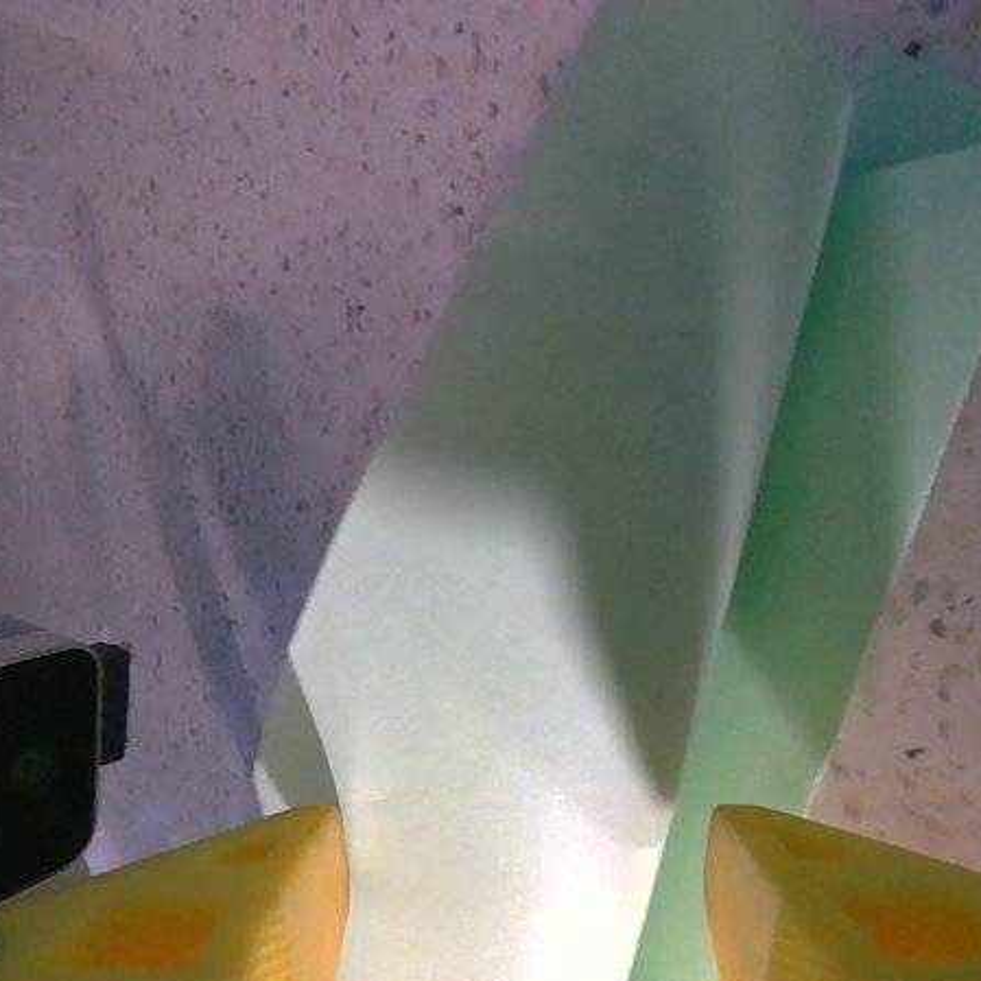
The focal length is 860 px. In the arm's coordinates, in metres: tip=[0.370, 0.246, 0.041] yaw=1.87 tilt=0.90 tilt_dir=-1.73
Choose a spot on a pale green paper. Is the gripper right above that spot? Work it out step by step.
Pale green paper: pixel (925, 234)
Going straight down, the gripper lands at: (525, 850)
Offset right in the image ≈ 0.028 m
Offset up in the image ≈ 0.064 m
Image right, in the arm's axes = (cos(yaw), sin(yaw)) = (cos(1.87), sin(1.87)) = (-0.295, 0.956)
Image up, in the arm's axes = (-sin(yaw), cos(yaw)) = (-0.956, -0.295)
Move = offset right × image right + offset up × image up = 0.028 × (-0.295, 0.956) + 0.064 × (-0.956, -0.295) = (-0.069, 0.008) m
Target = tip + move = (0.370, 0.246) + (-0.069, 0.008) = (0.301, 0.254) m
Distance to move = √((-0.069)² + 0.008²) = 0.069 m
Lined up (within 0.02 m)? 0.069 ≥ 0.02, so no
